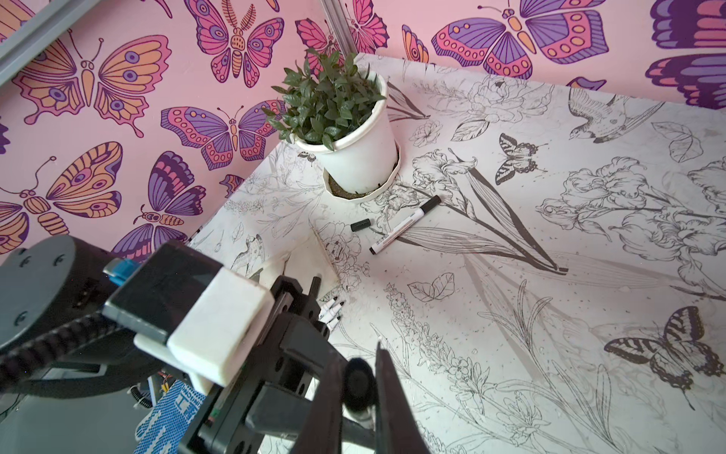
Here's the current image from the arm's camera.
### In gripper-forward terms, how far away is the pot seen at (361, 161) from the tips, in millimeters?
About 349 mm, forward only.

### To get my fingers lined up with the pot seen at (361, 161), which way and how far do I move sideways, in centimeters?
1.4 cm to the right to line up with the pot seen at (361, 161).

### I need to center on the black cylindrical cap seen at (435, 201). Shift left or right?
My answer: right.

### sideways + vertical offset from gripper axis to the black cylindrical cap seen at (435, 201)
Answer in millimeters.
Aligning the claw with the black cylindrical cap seen at (435, 201) in the gripper's own frame takes 132 mm to the right and 71 mm down.

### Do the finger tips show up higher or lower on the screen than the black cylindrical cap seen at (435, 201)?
In the camera image, the finger tips appear lower than the black cylindrical cap seen at (435, 201).

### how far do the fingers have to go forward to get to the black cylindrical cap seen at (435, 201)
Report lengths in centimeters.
Around 32.0 cm forward.

